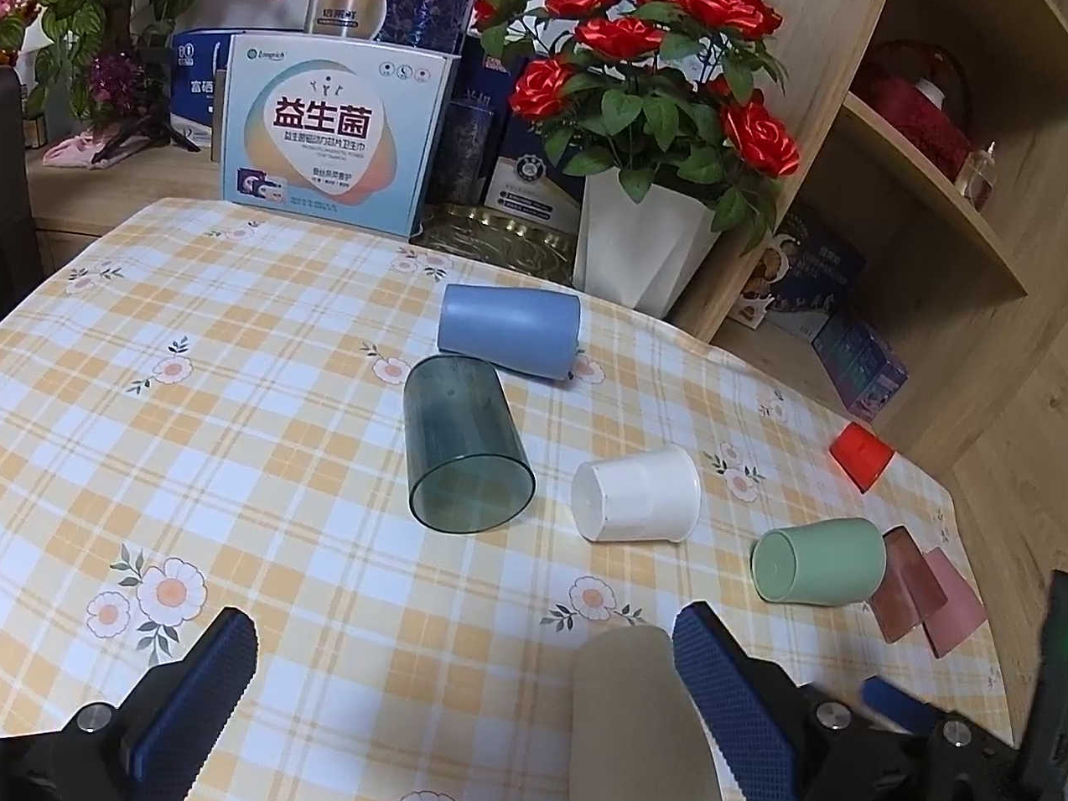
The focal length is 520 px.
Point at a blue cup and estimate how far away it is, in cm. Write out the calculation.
Position in the image: (523, 332)
Edge pixels: (439, 322), (578, 338)
Size in the image = sqrt((578 - 439)^2 + (338 - 322)^2) = 140 px
True size: about 10.7 cm
Depth = focal length * true size / size in the image = 520 * 10.7 / 140 = 39.7 cm
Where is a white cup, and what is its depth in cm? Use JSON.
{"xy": [635, 498], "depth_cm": 29.9}
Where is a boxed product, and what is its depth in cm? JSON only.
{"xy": [328, 124], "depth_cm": 49.9}
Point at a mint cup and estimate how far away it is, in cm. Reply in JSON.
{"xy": [831, 563], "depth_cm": 30.1}
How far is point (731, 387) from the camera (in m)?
0.510
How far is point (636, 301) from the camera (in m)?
0.542
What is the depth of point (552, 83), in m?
0.369
